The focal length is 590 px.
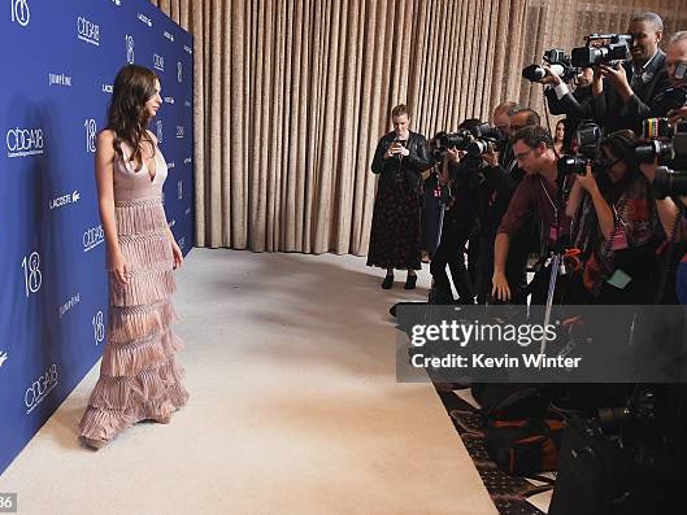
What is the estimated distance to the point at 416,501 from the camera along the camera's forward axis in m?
1.98

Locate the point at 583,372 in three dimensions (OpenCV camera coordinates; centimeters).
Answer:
(94, 45, 234)

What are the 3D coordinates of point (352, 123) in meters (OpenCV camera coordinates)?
(0.08, -1.19, 5.24)

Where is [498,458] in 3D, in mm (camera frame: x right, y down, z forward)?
(570, 744, 2205)

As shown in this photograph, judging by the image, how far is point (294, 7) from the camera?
4973 mm

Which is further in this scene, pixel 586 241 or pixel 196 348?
pixel 196 348

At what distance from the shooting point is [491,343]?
9.54 feet

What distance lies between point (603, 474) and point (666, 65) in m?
1.71

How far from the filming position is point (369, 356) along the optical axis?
3132 millimetres

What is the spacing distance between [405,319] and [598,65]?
1.81 metres

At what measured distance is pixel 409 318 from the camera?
11.9ft

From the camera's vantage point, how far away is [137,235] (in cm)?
215

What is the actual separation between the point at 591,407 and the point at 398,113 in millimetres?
2310

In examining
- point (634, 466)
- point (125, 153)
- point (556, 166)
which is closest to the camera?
point (634, 466)

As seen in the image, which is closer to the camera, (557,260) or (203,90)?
(557,260)

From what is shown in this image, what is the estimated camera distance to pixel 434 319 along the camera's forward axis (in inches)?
129

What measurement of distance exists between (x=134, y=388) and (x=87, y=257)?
0.75 metres

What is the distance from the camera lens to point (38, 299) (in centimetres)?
215

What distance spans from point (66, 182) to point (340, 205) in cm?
316

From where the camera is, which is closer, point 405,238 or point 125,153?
point 125,153

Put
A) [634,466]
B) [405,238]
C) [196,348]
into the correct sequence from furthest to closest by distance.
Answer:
[405,238], [196,348], [634,466]

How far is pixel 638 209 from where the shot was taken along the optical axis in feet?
6.56

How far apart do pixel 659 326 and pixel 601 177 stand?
0.63 m
